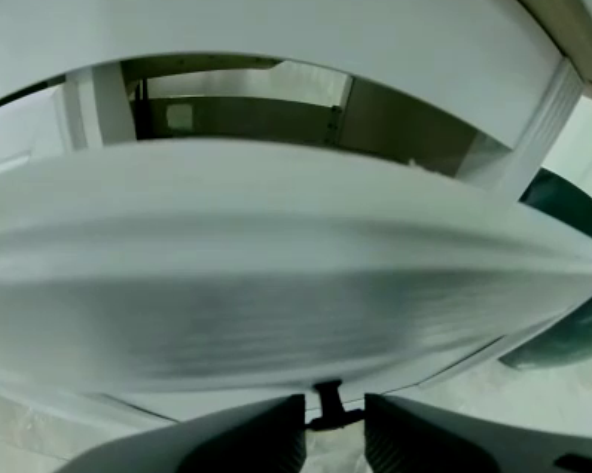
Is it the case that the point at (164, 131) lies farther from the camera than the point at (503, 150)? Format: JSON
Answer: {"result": true}
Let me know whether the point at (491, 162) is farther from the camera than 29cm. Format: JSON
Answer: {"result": false}
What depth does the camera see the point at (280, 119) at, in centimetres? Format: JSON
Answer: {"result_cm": 48.0}
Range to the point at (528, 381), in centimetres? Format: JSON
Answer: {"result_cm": 52.5}
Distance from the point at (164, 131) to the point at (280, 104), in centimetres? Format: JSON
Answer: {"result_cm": 25.4}
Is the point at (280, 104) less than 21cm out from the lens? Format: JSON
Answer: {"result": false}
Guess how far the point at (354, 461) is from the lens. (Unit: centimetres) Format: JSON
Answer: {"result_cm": 36.8}
